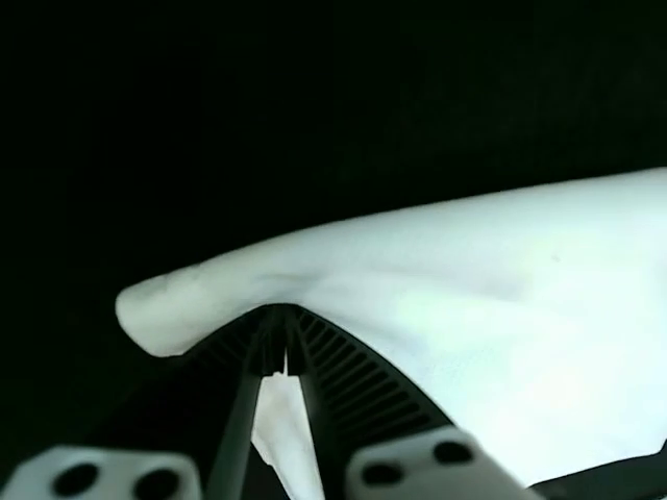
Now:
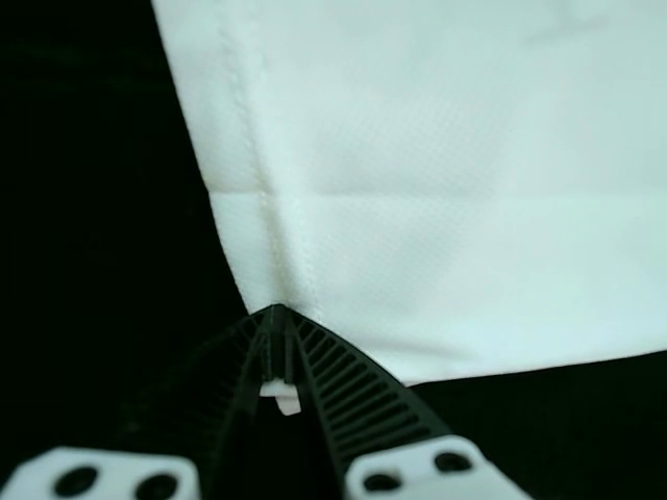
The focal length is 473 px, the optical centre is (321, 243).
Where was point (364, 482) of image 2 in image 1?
on the gripper
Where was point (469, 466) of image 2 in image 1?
on the gripper
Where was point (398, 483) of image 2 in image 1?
on the gripper
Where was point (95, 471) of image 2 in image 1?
on the gripper
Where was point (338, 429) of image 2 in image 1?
on the gripper
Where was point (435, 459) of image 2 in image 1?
on the gripper
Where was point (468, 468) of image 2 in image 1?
on the gripper
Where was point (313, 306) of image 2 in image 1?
[294, 461]
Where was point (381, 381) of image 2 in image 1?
on the gripper
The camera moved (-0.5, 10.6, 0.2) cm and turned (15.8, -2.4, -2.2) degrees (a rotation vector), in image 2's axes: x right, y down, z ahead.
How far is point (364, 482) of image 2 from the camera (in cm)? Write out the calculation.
Match in image 1: it moves with the camera, so can't triangulate
Depth by eye ≈ 7.4 cm
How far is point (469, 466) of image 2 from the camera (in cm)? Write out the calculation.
Match in image 1: it moves with the camera, so can't triangulate
Depth by eye ≈ 7.6 cm
